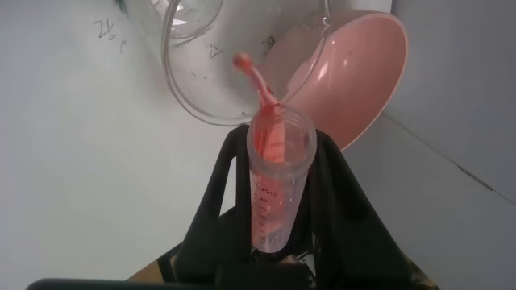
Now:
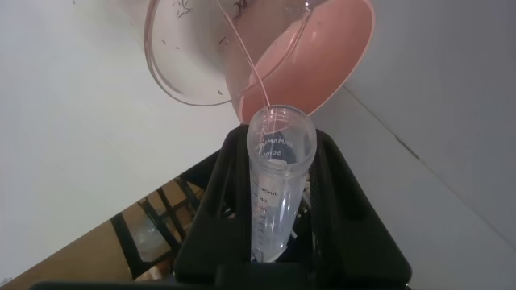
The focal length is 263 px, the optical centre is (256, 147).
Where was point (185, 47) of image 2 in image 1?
[219, 85]
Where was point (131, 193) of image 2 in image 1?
[173, 233]
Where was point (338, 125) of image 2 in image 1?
[386, 158]
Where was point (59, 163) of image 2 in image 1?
[106, 200]
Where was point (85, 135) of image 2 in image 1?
[130, 172]
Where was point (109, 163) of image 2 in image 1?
[151, 200]
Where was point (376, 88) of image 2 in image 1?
[423, 113]
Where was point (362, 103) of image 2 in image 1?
[410, 132]
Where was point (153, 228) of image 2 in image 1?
hidden
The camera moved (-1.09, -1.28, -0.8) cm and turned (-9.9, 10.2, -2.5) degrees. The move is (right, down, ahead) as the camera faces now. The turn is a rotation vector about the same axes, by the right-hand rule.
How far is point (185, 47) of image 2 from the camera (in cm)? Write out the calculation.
Match in image 1: (219, 85)
Lens distortion: small
Corrected for the turn = (219, 85) rotated by (9.9, -10.2, 2.5) degrees = (170, 28)
Disparity in y = 28 - 47 = -19 px
Pixels from centre = 28 - 147 = -119 px
Depth = (focal length * move down - pixels from centre * move ahead) / disparity = (263 * (-1.28) - (-119) * (-0.8)) / (-19) = (-336.64 - 95.2) / (-19) = -431.84 / (-19) = 22.7 cm
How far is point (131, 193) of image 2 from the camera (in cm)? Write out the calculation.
Match in image 1: (173, 233)
Lens distortion: small
Corrected for the turn = (173, 233) rotated by (9.9, -10.2, 2.5) degrees = (120, 185)
Disparity in x = 120 - 131 = -11 px
Pixels from centre = 120 - 256 = -136 px
Depth = (focal length * move right - pixels from centre * move ahead) / disparity = (263 * (-1.09) - (-136) * (-0.8)) / (-11) = (-286.67 - 108.8) / (-11) = -395.47 / (-11) = 36.0 cm
